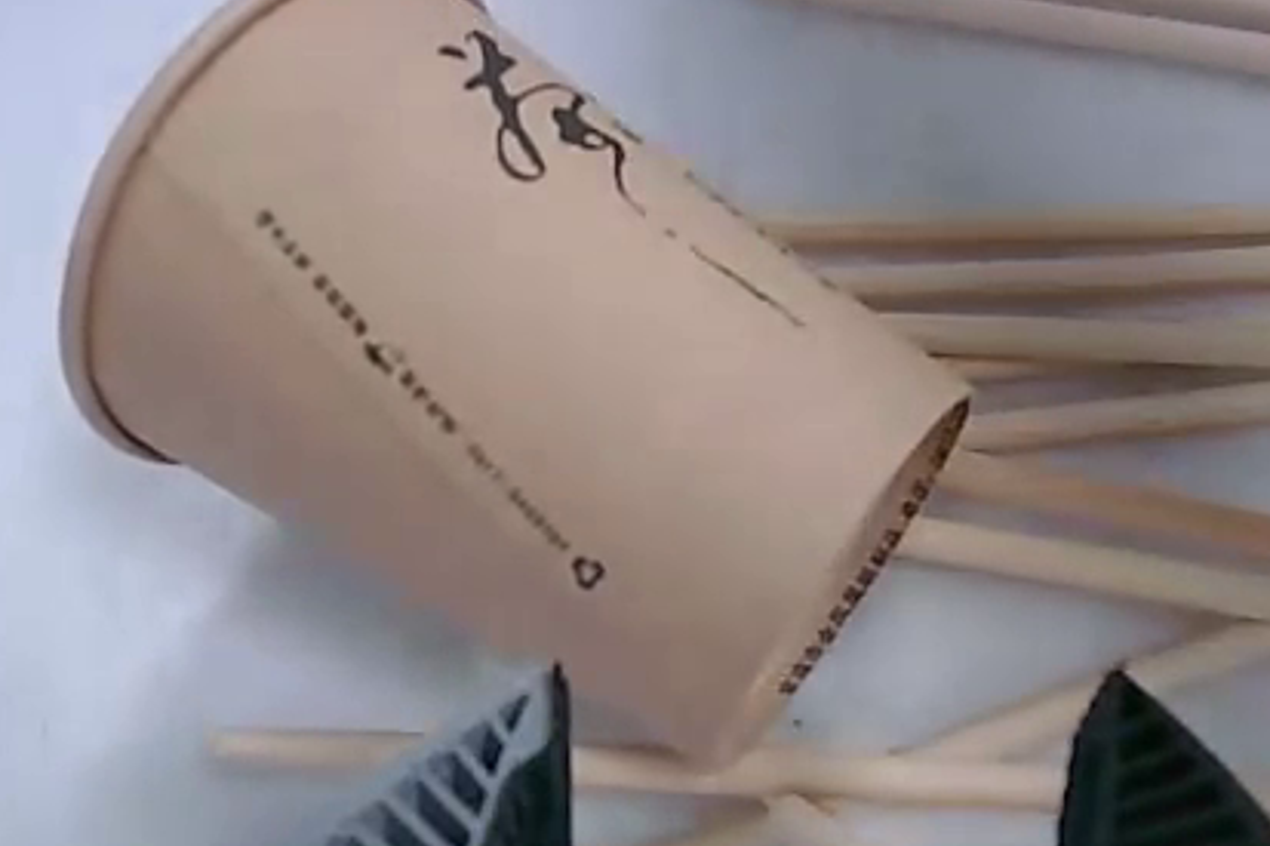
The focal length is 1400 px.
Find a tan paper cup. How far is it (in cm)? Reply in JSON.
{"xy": [388, 287], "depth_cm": 12.7}
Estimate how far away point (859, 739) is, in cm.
16.8
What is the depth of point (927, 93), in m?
0.195
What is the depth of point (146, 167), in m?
0.132
